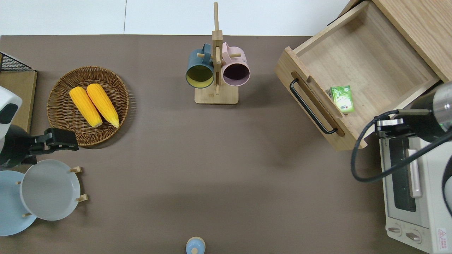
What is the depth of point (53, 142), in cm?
42.5
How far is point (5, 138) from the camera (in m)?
0.366
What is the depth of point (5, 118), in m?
0.344
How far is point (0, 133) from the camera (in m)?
0.342
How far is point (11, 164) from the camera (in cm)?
38.7
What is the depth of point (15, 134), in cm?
38.3
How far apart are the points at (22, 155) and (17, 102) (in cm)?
9.7
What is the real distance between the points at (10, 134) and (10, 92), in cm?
6.8
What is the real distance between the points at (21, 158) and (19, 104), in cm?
9.9
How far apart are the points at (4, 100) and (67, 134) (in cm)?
13.9
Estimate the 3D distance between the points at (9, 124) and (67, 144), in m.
0.116
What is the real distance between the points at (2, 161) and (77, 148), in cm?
15.1
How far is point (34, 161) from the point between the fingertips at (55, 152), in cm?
4.2
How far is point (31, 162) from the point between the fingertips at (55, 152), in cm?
4.4
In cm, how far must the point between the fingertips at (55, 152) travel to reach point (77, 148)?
4.9
